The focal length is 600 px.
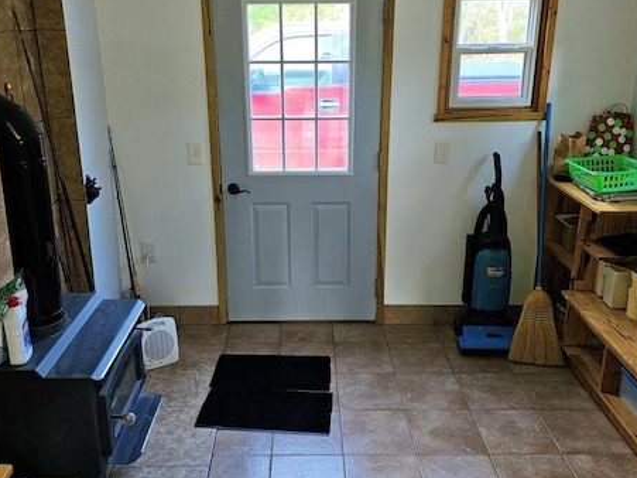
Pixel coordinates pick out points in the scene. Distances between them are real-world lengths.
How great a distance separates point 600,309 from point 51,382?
249 cm

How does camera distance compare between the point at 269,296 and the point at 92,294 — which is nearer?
the point at 92,294

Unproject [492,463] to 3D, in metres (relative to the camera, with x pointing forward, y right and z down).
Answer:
(2.61, 0.73, 0.94)

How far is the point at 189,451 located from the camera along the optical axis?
8.74 ft

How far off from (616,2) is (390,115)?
131cm

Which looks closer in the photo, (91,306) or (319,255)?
(91,306)

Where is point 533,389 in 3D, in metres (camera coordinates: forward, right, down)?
(3.12, 1.09, 0.76)

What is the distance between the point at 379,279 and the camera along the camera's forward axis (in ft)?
12.1

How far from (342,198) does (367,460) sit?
1.47 metres

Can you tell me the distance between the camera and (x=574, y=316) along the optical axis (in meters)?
3.25

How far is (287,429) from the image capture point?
111 inches

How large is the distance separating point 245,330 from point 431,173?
146 cm

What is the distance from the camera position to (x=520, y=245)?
11.9ft

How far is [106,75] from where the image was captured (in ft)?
10.7

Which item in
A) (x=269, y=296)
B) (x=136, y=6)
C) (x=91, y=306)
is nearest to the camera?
(x=91, y=306)

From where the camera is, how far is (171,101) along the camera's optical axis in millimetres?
3313

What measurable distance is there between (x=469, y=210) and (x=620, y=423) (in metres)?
1.35

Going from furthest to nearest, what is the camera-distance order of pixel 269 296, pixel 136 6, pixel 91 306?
pixel 269 296
pixel 136 6
pixel 91 306

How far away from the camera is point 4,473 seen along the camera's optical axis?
4.76ft

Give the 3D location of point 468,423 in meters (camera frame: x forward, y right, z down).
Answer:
(2.87, 0.70, 0.85)

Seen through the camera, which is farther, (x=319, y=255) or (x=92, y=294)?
(x=319, y=255)

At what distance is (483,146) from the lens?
3410 millimetres

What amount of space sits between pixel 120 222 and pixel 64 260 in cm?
56
